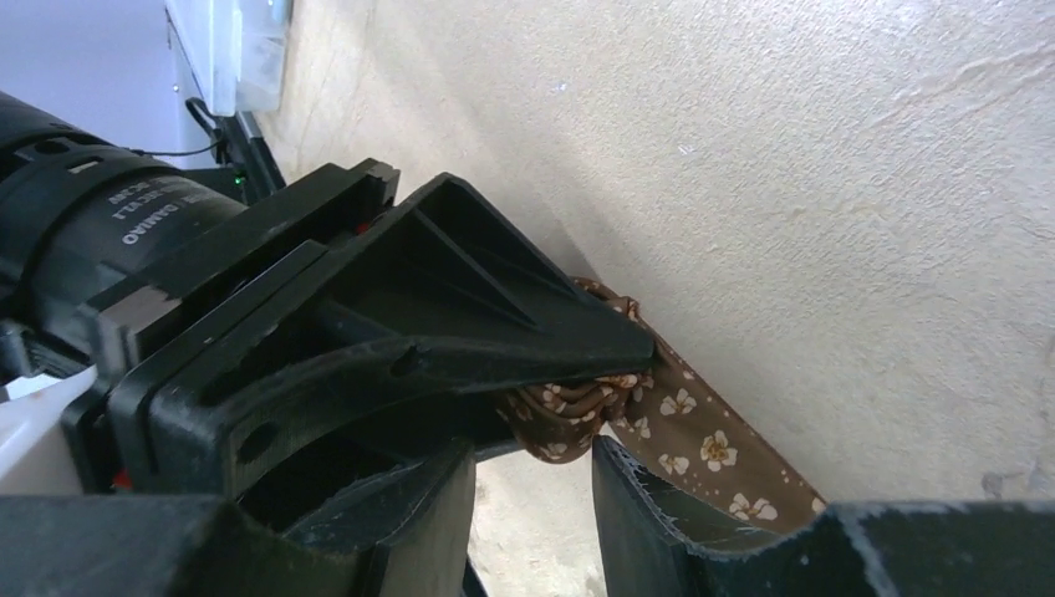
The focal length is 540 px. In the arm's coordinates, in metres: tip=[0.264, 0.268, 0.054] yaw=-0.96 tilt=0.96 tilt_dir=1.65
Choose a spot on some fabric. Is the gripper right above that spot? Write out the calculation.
Fabric: pixel (683, 432)
Where the gripper would land: (643, 387)
Offset right in the image: about 0.021 m
Offset up in the image: about -0.005 m
Image right, in the arm's axes = (cos(yaw), sin(yaw)) = (cos(-0.96), sin(-0.96)) = (0.574, -0.819)
Image up, in the arm's axes = (-sin(yaw), cos(yaw)) = (0.819, 0.574)
Move = offset right * image right + offset up * image up = 0.021 * (0.574, -0.819) + (-0.005) * (0.819, 0.574) = (0.008, -0.020) m
New position = tip + move = (0.264, 0.268) + (0.008, -0.020) = (0.272, 0.248) m
Distance to move = sqrt(0.008^2 + (-0.020)^2) = 0.022 m
Lined up (within 0.02 m)? 0.022 >= 0.02, so no
